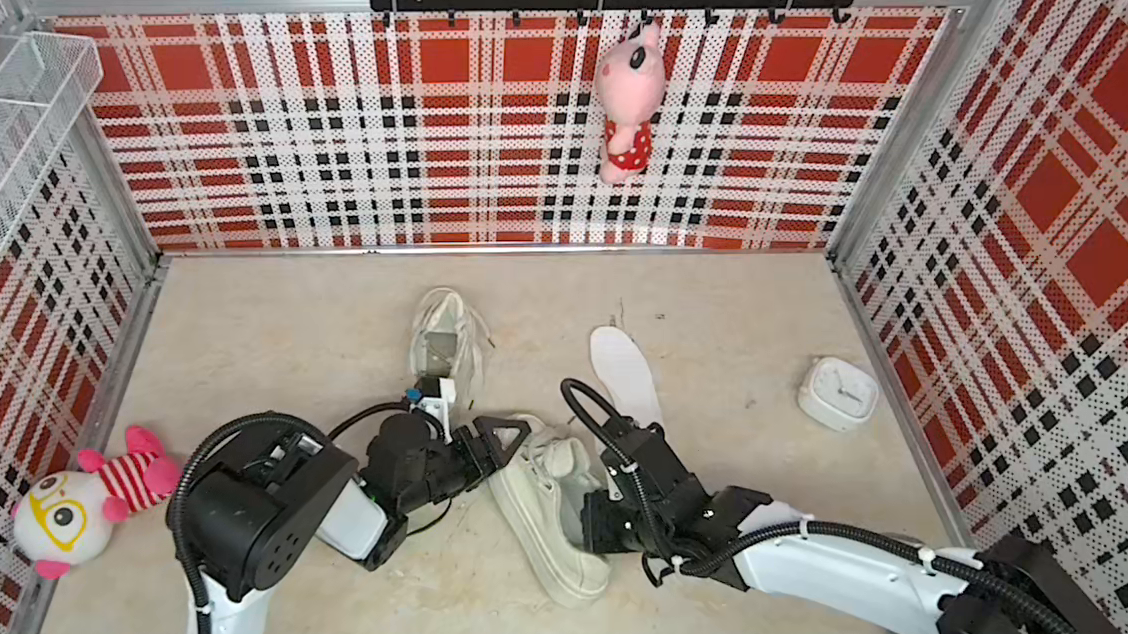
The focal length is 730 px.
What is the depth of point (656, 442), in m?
0.692
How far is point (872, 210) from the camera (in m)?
1.162
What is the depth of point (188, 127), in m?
1.090
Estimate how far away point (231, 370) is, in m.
1.090
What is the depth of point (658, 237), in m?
1.268
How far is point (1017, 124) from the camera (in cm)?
88.6
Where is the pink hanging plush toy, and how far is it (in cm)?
(631, 74), 91.7 cm
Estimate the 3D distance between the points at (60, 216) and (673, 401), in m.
0.911
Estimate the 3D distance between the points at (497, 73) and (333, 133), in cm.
26.5
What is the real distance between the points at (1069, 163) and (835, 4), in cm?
31.7
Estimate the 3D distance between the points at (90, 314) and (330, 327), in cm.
36.0
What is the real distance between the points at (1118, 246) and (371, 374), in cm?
88.6
